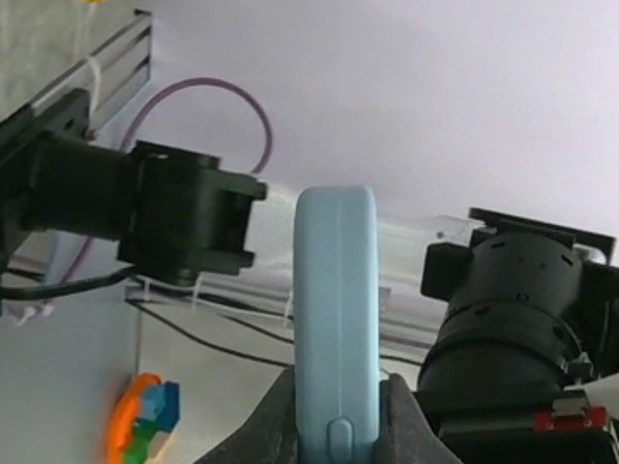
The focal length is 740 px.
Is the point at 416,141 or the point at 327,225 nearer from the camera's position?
the point at 327,225

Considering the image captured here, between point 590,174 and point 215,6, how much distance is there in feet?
1.456

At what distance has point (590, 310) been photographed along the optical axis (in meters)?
0.285

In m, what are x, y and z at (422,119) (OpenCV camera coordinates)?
(0.122, -0.119, 0.797)

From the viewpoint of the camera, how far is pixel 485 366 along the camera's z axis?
236 millimetres

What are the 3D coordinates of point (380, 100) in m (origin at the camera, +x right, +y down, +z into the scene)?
(0.077, -0.136, 0.787)

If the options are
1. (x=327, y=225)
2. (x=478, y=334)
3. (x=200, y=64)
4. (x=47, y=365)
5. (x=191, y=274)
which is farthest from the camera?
(x=200, y=64)

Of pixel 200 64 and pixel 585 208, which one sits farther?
pixel 585 208

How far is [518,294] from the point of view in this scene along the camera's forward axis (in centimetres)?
26.7

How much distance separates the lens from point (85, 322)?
727 mm

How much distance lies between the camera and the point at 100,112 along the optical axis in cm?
66.2

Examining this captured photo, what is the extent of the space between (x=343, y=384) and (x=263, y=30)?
2.263 ft

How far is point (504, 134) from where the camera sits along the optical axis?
80.4 centimetres

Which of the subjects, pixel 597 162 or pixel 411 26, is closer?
pixel 411 26

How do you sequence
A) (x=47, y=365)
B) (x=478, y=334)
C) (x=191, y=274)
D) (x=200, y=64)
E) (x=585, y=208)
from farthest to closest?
1. (x=585, y=208)
2. (x=200, y=64)
3. (x=47, y=365)
4. (x=191, y=274)
5. (x=478, y=334)

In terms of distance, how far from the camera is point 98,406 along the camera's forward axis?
0.834m

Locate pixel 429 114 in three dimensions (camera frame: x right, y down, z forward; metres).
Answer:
(0.129, -0.124, 0.793)

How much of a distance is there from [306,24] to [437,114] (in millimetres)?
164

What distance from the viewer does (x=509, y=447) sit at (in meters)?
0.193

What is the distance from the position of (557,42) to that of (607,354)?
1.794 feet

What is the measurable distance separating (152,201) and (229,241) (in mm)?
54

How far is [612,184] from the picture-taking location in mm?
836

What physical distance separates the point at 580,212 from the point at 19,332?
0.618 meters
